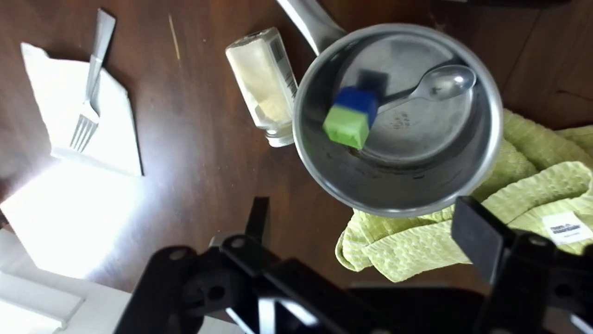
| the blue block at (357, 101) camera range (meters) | 0.290 |
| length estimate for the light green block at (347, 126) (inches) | 2.2 |
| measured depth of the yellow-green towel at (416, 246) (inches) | 14.7 |
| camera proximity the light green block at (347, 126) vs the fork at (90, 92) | light green block |
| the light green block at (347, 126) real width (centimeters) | 3.8 |
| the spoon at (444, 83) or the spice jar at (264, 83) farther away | spice jar |
